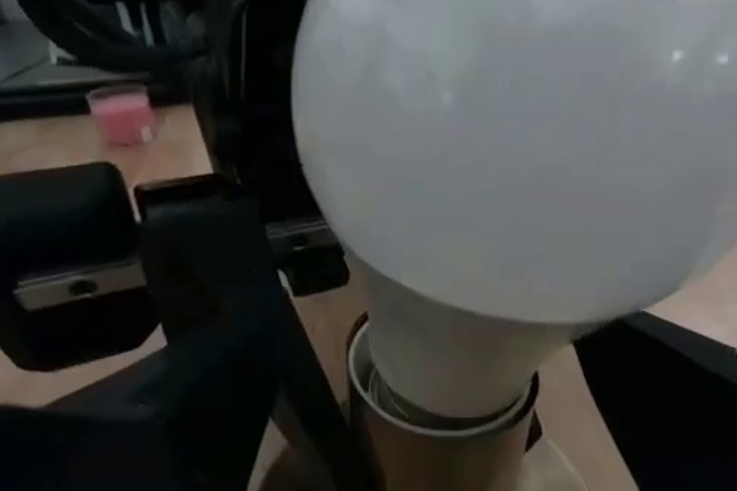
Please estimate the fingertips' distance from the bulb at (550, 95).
approx. 67 mm
